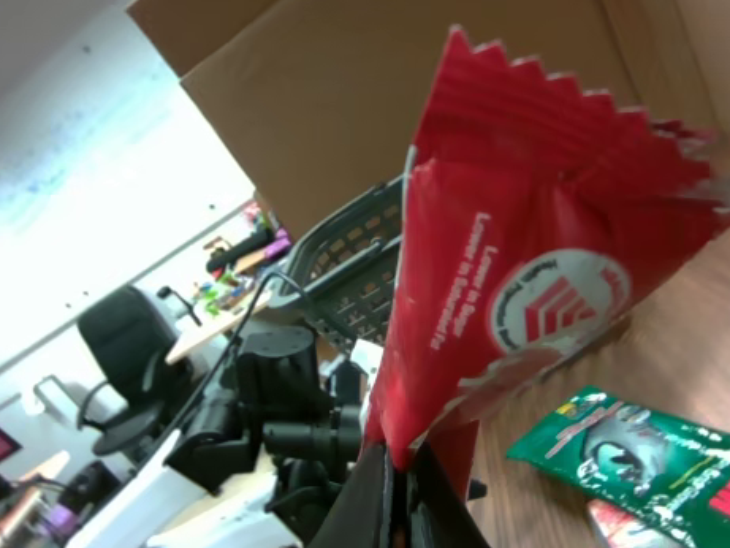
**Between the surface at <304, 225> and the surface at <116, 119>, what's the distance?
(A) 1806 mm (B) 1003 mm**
A

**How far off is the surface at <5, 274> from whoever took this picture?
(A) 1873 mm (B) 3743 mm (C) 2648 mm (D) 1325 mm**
C

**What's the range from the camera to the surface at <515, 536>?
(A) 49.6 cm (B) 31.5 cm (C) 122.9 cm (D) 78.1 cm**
A

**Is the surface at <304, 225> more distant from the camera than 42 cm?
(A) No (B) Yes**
B

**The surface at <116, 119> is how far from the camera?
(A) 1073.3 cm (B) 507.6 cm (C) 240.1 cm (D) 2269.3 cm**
C

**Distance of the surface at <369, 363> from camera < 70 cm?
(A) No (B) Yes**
B

